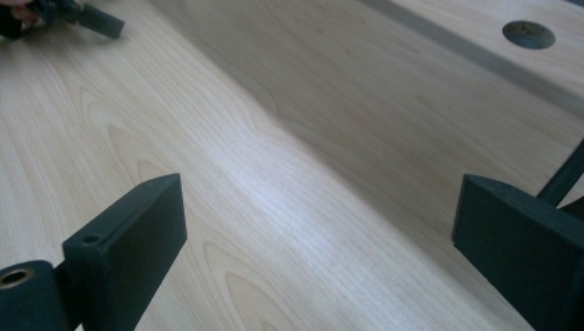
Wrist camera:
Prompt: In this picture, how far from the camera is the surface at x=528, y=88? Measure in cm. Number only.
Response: 26.0

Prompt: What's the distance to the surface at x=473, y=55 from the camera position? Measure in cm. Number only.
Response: 28.6

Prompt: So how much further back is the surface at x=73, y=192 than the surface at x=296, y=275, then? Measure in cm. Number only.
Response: 4.2

